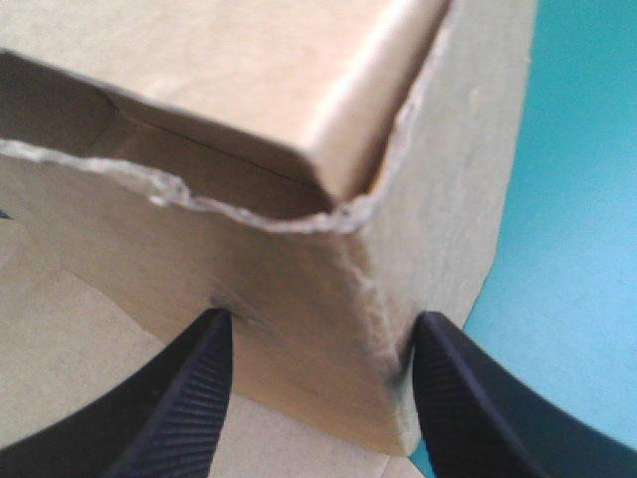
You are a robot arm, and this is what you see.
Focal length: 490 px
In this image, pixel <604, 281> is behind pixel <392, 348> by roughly 4.8 inches.
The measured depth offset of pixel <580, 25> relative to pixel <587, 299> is 2.2 inches.
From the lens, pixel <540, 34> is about 11.2 inches away.
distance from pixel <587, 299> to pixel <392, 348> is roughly 6.3 inches
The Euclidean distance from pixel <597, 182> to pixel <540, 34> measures 3.9 inches.
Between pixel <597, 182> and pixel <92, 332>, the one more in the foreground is pixel <597, 182>.
